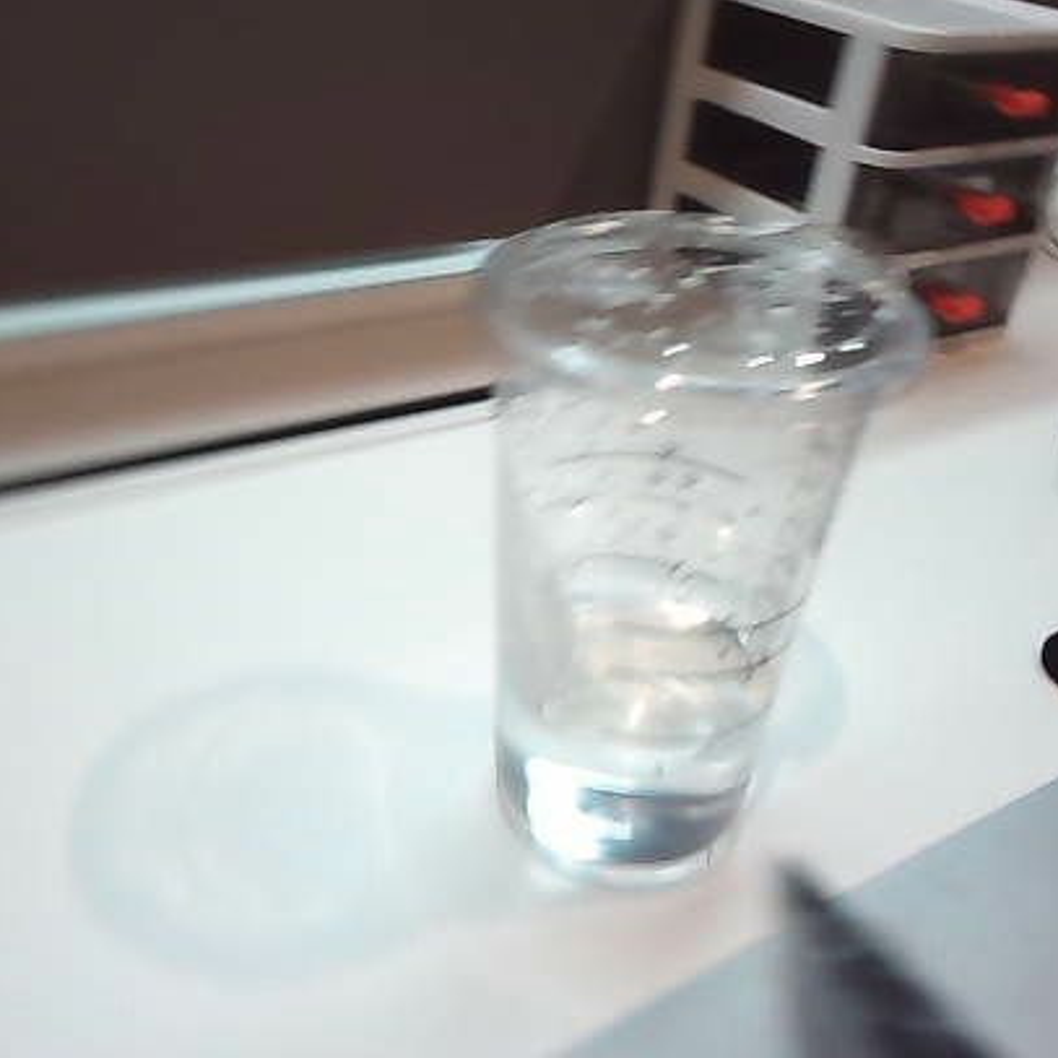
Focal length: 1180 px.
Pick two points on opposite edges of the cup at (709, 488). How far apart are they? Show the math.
Physical size ≈ 15.3 cm
Edges: (702, 217), (720, 838)
Size in the image = sqrt((720 - 702)^2 + (838 - 217)^2) = 621 px
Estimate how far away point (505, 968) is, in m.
0.270
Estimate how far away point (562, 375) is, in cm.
22.5
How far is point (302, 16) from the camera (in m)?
0.529
